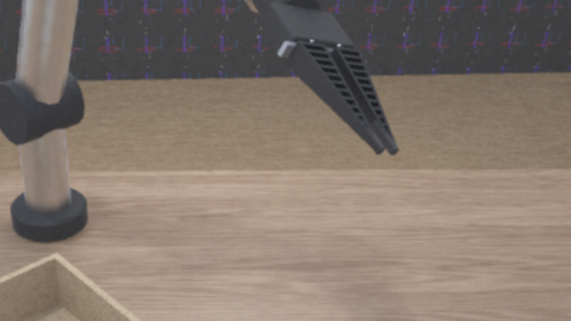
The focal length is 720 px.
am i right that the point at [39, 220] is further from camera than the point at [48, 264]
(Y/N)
Y
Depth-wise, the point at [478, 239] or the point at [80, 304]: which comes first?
point at [80, 304]
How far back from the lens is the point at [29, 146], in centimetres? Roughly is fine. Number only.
95
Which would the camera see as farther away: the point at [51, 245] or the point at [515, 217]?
point at [515, 217]
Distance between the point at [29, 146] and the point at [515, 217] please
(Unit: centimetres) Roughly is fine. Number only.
75
